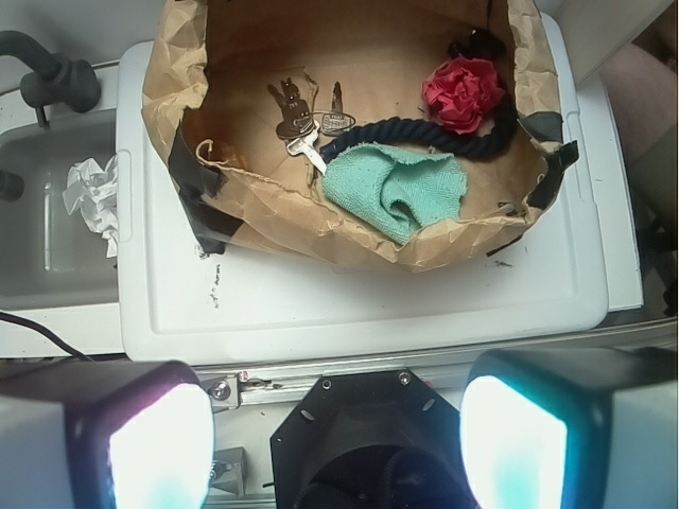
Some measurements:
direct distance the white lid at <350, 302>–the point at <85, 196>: 26.2 centimetres.
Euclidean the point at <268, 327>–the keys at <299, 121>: 17.5 centimetres.
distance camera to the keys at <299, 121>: 29.6 centimetres.
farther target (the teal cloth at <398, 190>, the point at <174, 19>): The teal cloth at <398, 190>.
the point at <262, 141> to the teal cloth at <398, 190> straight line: 12.2 centimetres.
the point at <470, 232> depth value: 17.5 centimetres.
